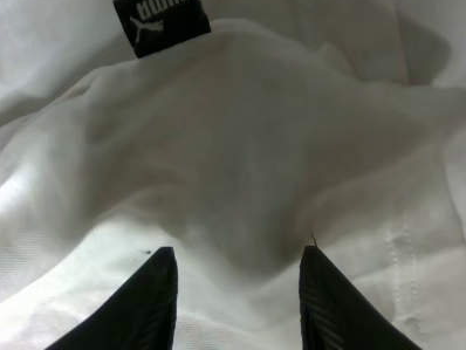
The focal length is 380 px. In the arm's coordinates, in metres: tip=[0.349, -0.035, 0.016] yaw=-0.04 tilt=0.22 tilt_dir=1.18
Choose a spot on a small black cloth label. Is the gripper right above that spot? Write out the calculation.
Small black cloth label: pixel (160, 9)
Where the gripper would land: (233, 237)
Gap right in the picture ≈ -0.019 m
Gap up in the picture ≈ 0.065 m
Picture right, in the arm's axes = (cos(yaw), sin(yaw)) = (cos(-0.04), sin(-0.04)) = (0.999, -0.040)
Picture up, in the arm's axes = (-sin(yaw), cos(yaw)) = (0.040, 0.999)
Move = gap right × picture right + gap up × picture up = -0.019 × (0.999, -0.040) + 0.065 × (0.040, 0.999) = (-0.016, 0.066) m
New position = tip + move = (0.349, -0.035) + (-0.016, 0.066) = (0.333, 0.031) m
Length of the move = √((-0.016)² + 0.066²) = 0.068 m
Lined up (within 0.02 m)? 0.068 ≥ 0.02, so no
